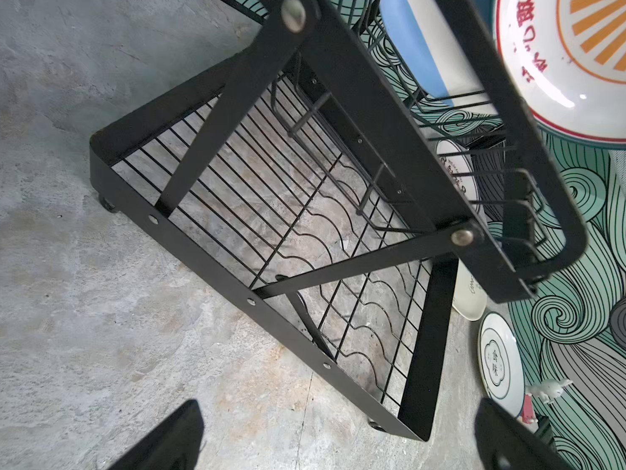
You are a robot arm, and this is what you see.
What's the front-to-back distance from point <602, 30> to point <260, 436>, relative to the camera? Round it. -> approximately 4 inches
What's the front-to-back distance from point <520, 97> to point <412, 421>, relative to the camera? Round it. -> approximately 10 inches
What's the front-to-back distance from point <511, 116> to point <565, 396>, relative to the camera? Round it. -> approximately 22 inches
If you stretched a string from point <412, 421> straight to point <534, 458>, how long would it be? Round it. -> approximately 13 inches
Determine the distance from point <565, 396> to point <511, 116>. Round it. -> approximately 35 inches
